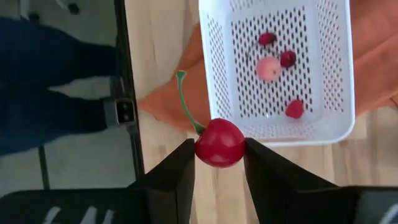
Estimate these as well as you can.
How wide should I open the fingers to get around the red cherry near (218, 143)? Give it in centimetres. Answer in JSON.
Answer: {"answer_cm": 2.3}
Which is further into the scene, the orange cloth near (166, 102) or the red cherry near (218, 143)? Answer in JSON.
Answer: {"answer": "orange cloth"}
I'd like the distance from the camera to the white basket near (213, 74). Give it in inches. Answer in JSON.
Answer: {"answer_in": 10.2}
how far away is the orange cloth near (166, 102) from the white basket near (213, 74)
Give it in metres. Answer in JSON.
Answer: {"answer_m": 0.102}
